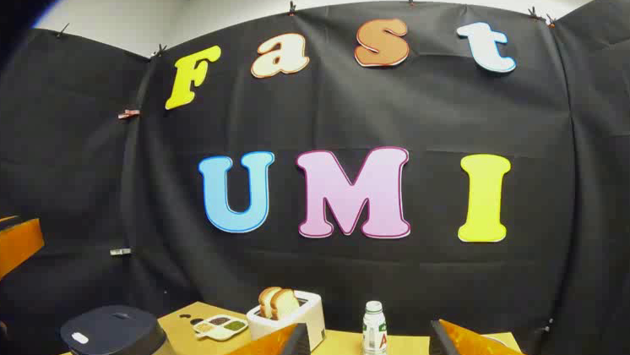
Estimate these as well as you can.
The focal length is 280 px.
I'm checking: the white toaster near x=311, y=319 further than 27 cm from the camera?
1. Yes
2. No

1

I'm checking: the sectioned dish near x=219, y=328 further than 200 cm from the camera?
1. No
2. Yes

1

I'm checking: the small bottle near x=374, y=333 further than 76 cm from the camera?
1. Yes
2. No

2

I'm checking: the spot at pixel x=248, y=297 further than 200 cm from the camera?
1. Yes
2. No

2

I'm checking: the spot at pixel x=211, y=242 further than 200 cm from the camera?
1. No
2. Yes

1

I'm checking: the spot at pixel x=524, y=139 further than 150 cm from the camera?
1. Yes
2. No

2

